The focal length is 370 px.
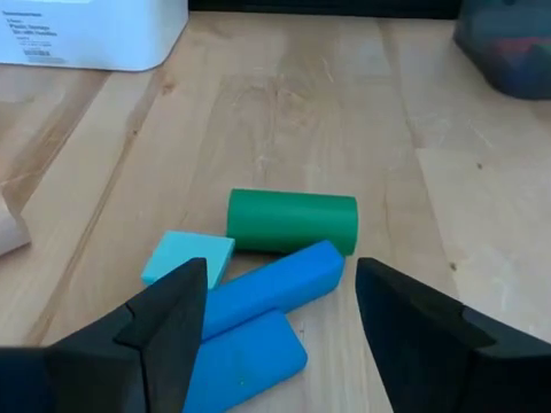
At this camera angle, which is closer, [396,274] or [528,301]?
[396,274]

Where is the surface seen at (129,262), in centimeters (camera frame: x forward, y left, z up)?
(18.3, 7.4, -2.8)

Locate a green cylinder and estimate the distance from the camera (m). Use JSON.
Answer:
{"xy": [293, 220], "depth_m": 0.175}

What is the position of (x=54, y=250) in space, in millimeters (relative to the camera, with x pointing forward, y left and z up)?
(185, 116, -23)

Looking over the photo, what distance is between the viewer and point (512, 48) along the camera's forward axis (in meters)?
0.289

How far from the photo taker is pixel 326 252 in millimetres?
165

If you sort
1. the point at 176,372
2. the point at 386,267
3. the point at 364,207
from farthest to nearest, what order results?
1. the point at 364,207
2. the point at 386,267
3. the point at 176,372

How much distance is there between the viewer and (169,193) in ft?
0.708

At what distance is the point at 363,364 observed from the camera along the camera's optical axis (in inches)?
6.16

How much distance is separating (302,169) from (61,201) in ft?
0.477

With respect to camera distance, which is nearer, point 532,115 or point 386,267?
point 386,267

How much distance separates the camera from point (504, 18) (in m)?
0.291

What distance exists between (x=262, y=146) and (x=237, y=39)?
0.160 metres

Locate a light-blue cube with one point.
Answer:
(187,255)

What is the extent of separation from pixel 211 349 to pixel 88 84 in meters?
0.251

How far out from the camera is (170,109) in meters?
0.272

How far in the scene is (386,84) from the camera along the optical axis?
30.4 cm

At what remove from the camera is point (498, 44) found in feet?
0.981

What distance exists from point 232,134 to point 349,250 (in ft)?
0.404
